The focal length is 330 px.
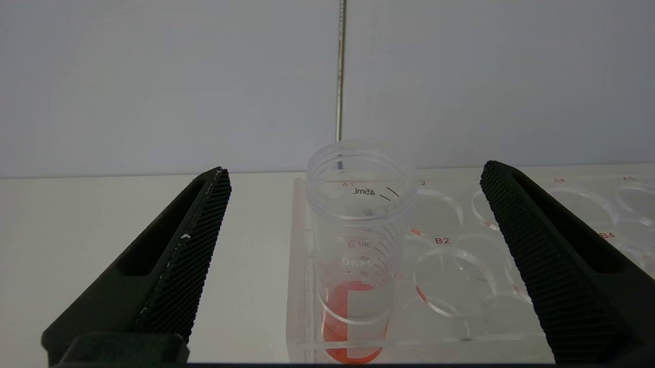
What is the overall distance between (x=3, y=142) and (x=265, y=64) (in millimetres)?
212

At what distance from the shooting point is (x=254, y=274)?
0.209 meters

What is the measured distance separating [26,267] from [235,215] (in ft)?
0.431

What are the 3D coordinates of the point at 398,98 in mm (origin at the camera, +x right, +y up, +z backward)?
(51, 67, -247)

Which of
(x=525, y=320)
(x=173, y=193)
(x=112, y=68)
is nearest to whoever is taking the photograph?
(x=525, y=320)

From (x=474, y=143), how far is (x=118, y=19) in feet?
0.884

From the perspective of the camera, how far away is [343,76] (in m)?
0.233

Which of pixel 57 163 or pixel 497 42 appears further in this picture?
pixel 57 163

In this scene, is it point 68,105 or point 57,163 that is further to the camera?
point 57,163

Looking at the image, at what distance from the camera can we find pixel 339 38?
215 millimetres

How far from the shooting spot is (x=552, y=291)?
84 mm

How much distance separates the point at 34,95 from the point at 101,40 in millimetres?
70

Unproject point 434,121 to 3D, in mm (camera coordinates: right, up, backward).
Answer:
(82, 53, -262)

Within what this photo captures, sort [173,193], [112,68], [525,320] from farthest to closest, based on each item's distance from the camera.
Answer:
[173,193] → [112,68] → [525,320]

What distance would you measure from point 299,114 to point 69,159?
7.45 inches

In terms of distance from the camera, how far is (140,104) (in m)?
0.237

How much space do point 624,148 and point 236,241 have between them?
0.340m

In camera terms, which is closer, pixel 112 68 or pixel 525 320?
pixel 525 320

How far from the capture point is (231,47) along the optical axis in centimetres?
21.5

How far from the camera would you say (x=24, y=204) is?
252mm

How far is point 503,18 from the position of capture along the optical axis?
21.4 cm

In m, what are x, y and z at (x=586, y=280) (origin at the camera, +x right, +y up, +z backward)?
(0.057, -0.021, -0.073)

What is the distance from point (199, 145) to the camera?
0.264 meters
